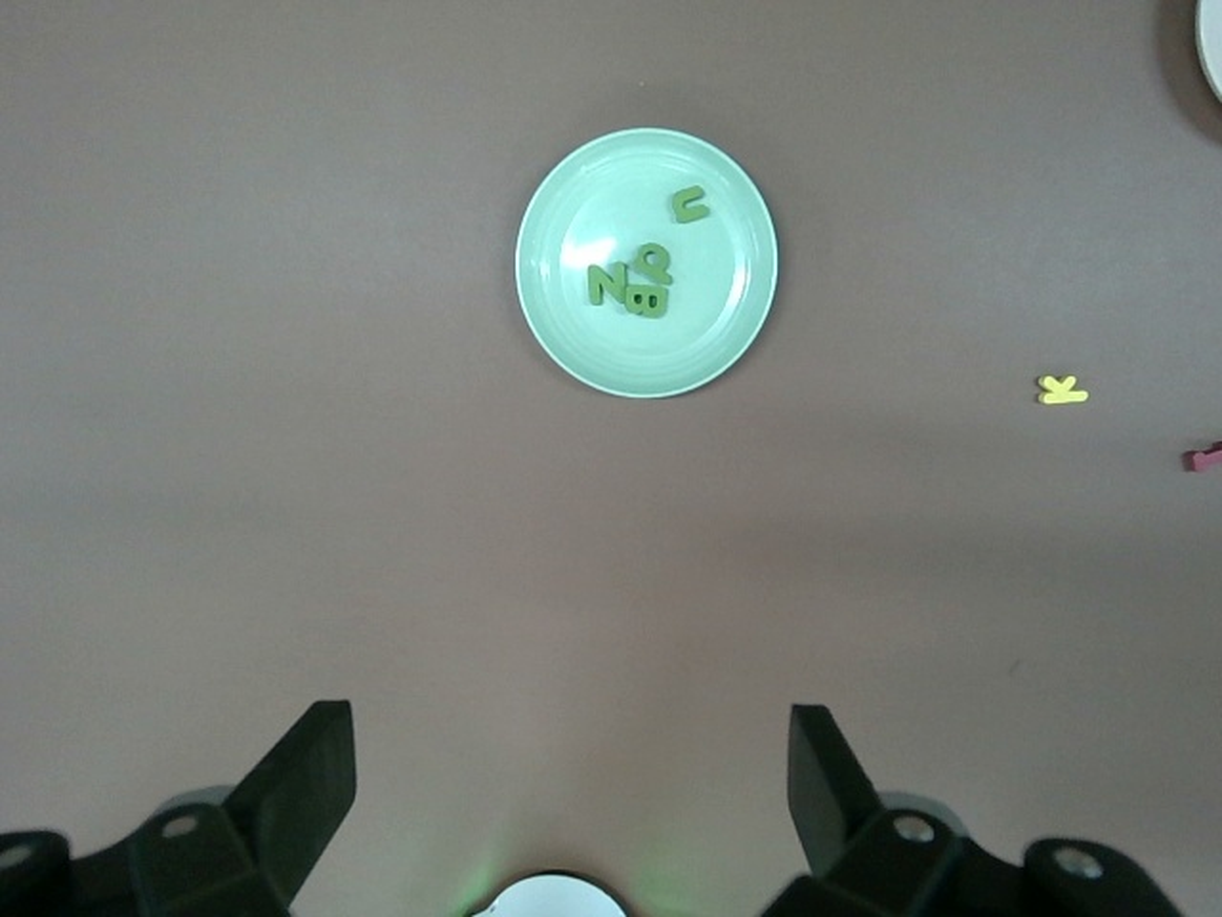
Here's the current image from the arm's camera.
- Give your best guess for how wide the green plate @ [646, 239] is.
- 19.9 cm
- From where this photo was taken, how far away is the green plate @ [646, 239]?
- 57.8 cm
